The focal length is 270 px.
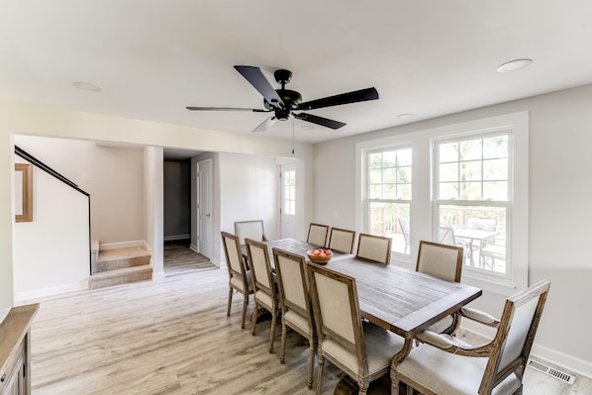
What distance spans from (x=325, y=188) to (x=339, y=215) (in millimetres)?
572

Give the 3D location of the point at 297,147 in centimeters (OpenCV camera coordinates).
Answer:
(2, -91, 488)

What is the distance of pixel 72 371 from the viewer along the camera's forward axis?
2.19m

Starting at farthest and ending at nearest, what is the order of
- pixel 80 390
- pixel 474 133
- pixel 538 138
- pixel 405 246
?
pixel 405 246, pixel 474 133, pixel 538 138, pixel 80 390

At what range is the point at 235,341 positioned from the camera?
2670 mm

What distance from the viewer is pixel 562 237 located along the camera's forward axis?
243 cm

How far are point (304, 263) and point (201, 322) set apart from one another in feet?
5.86

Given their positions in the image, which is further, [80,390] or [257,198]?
[257,198]

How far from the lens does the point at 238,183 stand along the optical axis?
17.5 feet

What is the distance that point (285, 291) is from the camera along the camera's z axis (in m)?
2.29

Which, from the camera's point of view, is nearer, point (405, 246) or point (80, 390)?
point (80, 390)

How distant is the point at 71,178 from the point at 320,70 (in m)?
5.21

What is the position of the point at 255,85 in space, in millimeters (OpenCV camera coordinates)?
(-255, -705, 1700)

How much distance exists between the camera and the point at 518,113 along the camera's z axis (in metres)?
2.65

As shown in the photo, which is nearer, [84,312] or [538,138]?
[538,138]

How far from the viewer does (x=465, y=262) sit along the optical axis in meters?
3.15

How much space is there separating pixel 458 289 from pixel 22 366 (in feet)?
8.90

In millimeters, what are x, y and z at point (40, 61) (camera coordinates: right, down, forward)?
(-1766, -935, 1835)

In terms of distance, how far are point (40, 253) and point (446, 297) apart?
16.1 feet

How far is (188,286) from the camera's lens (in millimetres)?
4132

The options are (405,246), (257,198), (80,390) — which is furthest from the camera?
(257,198)

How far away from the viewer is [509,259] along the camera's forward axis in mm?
2805

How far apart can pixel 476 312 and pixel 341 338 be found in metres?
1.03
